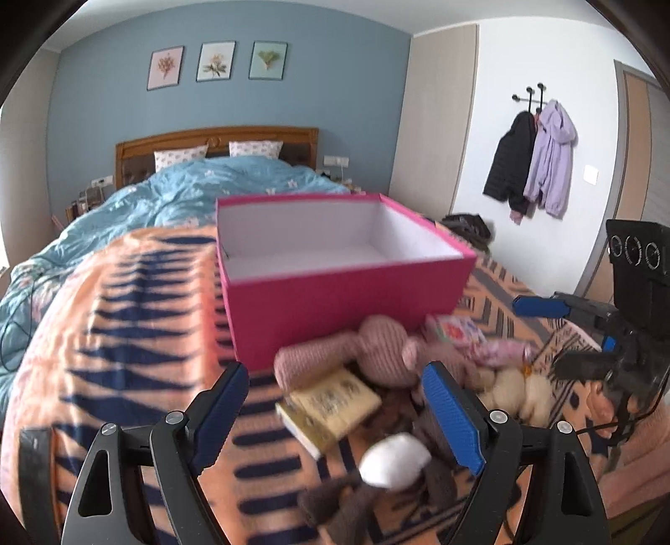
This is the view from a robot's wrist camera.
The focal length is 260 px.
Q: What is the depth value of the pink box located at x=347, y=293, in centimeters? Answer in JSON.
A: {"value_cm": 22.9}
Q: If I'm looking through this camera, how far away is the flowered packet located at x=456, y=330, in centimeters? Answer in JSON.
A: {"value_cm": 28.8}
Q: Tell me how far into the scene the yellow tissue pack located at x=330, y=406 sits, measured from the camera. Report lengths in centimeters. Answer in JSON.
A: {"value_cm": 19.4}
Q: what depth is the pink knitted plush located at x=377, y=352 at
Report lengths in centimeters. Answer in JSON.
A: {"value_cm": 20.7}
